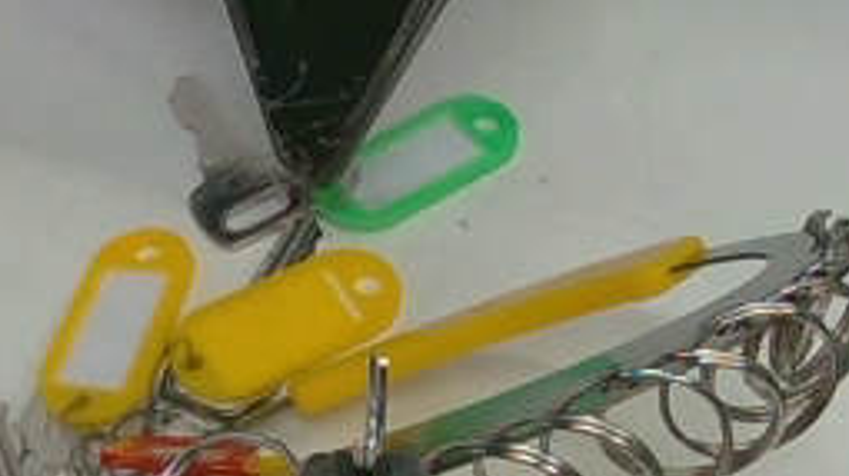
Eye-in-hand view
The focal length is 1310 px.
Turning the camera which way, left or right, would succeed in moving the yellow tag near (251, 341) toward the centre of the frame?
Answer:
left
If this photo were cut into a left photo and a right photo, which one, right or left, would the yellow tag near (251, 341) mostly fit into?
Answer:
left
